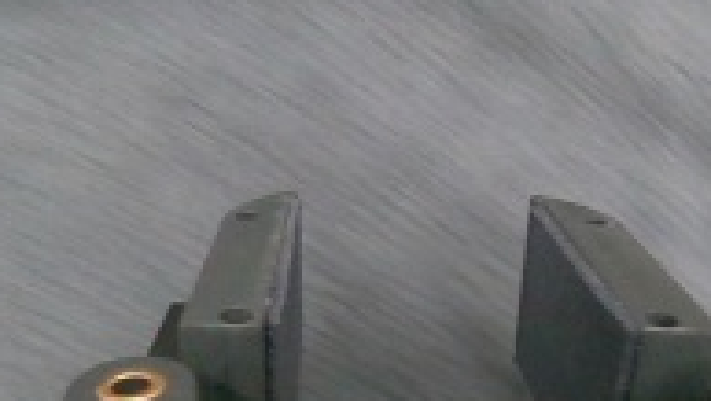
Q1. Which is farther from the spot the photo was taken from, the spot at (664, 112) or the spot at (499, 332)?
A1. The spot at (664, 112).

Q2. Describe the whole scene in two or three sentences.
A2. A pair of dark grey gripper jaws reaches in from the bottom of the photo, spread apart. Behind them is a plain grey surface with diagonal streaks, which looks blurred. A round part with a brass-coloured ring is visible at the lower left.

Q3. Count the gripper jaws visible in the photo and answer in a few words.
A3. Two jaws.

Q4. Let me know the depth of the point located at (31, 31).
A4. 14.4 cm.

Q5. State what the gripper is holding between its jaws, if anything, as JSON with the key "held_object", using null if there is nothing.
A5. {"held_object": null}

